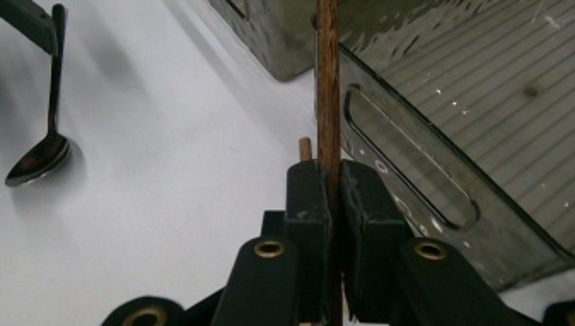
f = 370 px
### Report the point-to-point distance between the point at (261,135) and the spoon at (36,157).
approx. 6 inches

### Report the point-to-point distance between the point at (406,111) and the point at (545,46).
approx. 7 inches

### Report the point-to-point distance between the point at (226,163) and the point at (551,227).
approx. 7 inches

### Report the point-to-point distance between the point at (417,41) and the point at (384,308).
approx. 9 inches

